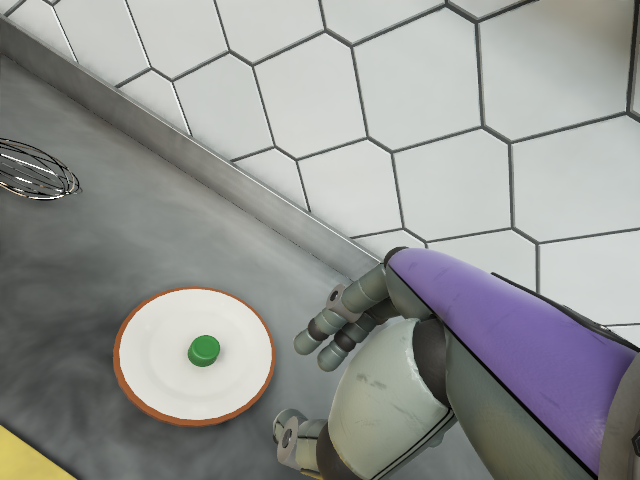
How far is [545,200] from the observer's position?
38.8 centimetres

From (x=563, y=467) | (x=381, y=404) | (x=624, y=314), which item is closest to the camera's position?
(x=563, y=467)

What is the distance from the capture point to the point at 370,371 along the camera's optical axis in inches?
3.16

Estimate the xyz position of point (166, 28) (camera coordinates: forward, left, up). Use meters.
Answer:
(0.444, 0.232, 0.319)

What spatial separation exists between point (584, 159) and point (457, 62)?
195mm

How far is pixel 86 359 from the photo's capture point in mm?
229

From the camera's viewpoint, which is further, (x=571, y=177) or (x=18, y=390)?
(x=571, y=177)

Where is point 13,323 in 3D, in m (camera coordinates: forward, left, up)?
(0.225, 0.234, -0.064)

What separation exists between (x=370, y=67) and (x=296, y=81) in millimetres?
105

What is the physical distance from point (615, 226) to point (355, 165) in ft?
1.13

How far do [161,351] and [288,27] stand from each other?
420 millimetres

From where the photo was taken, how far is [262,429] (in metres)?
0.25

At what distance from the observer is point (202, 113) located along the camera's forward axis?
47.9cm

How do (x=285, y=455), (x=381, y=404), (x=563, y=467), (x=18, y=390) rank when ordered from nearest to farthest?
(x=563, y=467)
(x=381, y=404)
(x=285, y=455)
(x=18, y=390)

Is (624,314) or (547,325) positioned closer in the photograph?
(547,325)

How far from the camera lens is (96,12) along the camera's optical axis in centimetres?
46.6

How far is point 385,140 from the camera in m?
0.42

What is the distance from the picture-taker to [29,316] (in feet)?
0.77

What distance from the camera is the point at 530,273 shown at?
0.43 meters

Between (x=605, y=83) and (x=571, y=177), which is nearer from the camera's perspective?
(x=605, y=83)

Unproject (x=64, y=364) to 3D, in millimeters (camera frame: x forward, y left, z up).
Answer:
(220, 191, -93)

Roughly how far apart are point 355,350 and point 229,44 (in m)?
0.46

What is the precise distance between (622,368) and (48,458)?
0.908 ft
